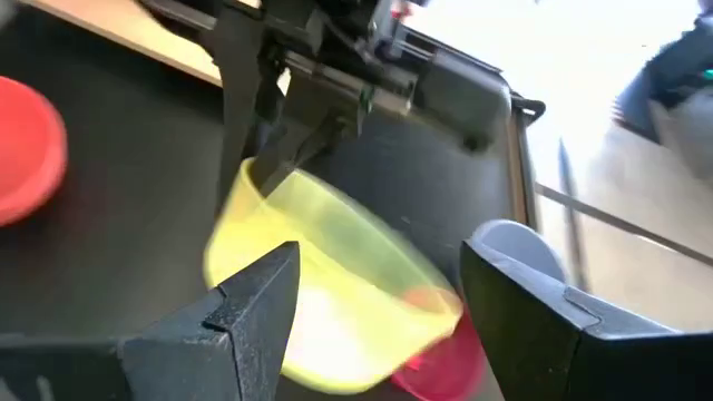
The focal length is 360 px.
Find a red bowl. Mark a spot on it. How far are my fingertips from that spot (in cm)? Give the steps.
Where the fingertips would meet: at (390, 262), depth ≈ 10.9 cm
Red bowl: at (33, 139), depth ≈ 34.4 cm
Forward = object depth - fingertip depth = 34.4 - 10.9 = 23.5 cm
Right of the fingertips ≈ -31.9 cm
Down from the fingertips ≈ -7.7 cm
Distance = √(forward² + right² + down²) = √(23.5² + (-31.9)² + (-7.7)²) = 40.4 cm
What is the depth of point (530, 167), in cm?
63.3
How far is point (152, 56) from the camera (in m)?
0.434
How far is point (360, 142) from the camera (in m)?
0.532
